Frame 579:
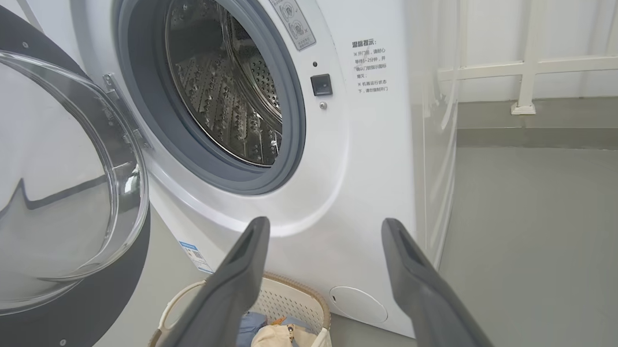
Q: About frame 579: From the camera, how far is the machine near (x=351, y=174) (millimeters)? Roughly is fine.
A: 348
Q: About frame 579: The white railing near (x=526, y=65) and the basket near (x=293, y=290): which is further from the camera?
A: white railing
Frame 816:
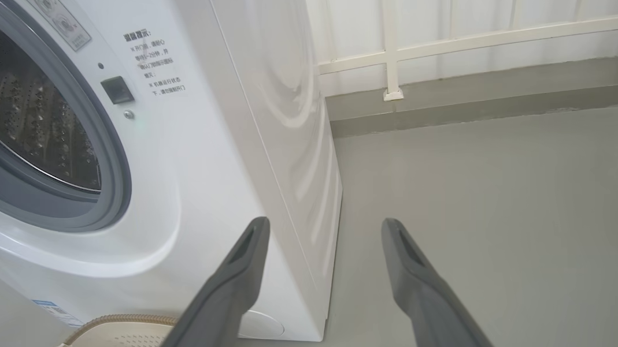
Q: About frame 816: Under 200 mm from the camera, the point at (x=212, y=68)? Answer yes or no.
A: no
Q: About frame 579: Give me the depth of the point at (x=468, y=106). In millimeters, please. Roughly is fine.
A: 1187
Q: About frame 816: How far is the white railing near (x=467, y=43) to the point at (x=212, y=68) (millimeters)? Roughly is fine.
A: 1077
